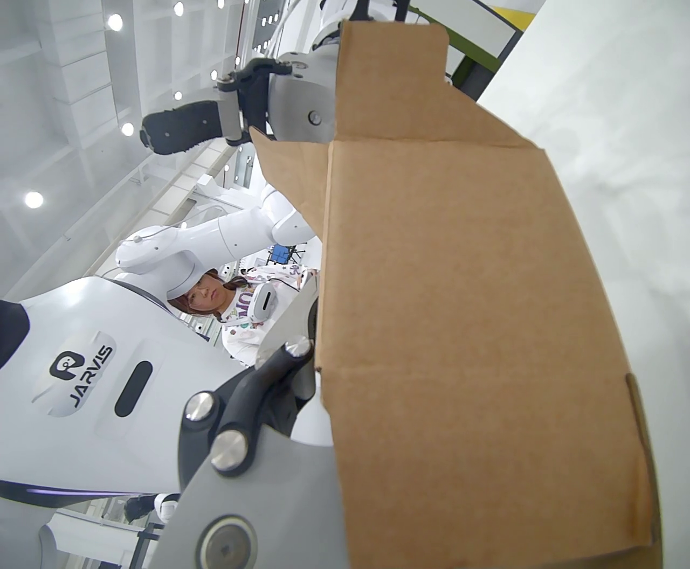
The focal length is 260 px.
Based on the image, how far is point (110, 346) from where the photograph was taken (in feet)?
0.997

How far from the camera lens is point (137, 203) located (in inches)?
186.01

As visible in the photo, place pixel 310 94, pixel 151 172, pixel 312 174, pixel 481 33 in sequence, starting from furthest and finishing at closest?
pixel 151 172, pixel 481 33, pixel 310 94, pixel 312 174

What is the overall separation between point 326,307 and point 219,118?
5.15 inches

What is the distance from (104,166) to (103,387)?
542.3cm

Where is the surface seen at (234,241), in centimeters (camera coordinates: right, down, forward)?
(-20.7, -5.4, 51.5)

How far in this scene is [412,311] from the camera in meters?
0.065

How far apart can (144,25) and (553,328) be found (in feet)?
19.669

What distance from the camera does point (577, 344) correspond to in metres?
0.061

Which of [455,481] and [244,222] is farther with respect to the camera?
[244,222]

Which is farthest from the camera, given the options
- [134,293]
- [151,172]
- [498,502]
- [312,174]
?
[151,172]

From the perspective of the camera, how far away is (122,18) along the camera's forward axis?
3.344m

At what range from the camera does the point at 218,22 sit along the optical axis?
491.7cm

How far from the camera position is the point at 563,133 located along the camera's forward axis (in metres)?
0.278

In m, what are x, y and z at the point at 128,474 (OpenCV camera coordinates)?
(-0.262, 0.260, 0.290)

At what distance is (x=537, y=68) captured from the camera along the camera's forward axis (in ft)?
1.108

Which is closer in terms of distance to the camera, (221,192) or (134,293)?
(134,293)

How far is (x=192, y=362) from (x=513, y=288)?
0.440 metres

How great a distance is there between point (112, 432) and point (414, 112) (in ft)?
1.420

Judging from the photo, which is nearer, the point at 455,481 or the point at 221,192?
the point at 455,481

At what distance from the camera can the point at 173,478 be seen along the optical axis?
0.332m

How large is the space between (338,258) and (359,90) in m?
0.062

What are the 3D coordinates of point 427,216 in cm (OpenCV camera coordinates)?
(2.7, -1.6, 7.8)
